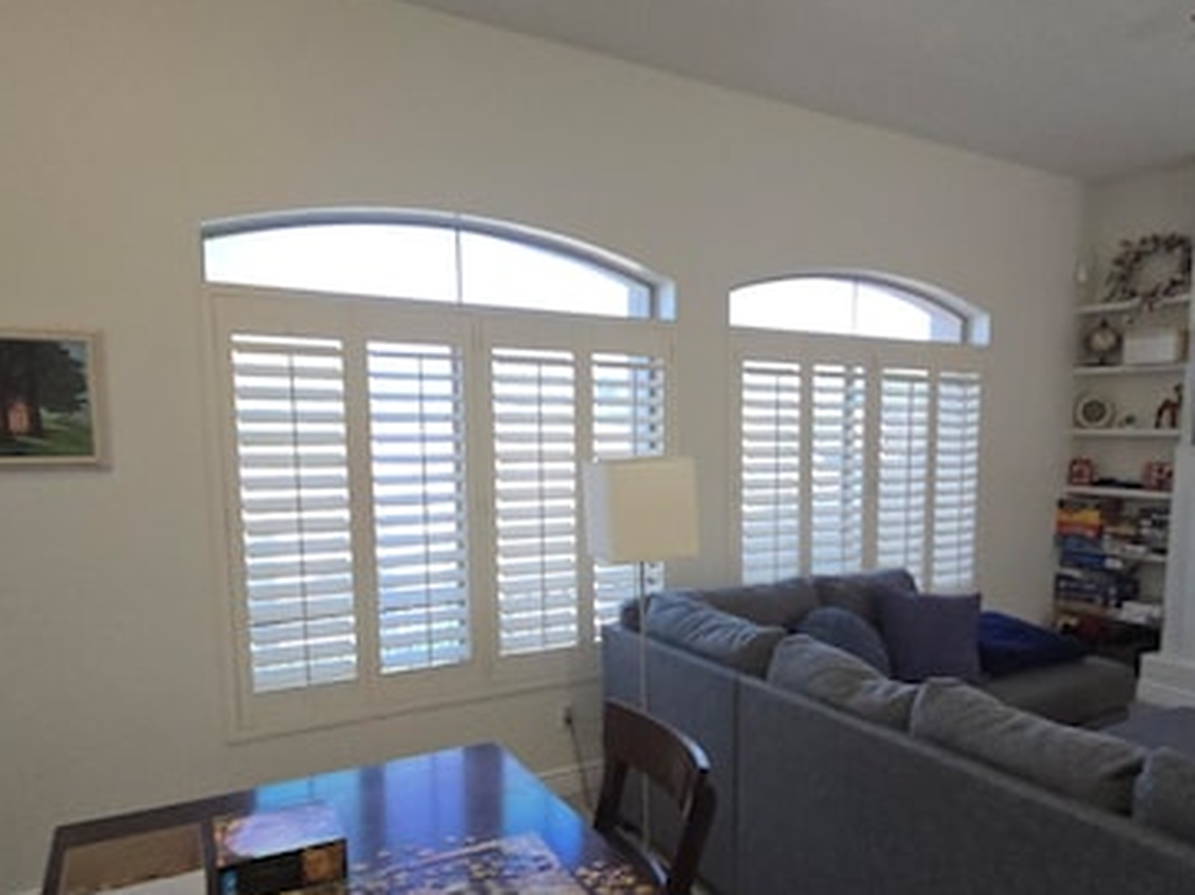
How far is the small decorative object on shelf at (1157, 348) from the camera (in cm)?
511.5
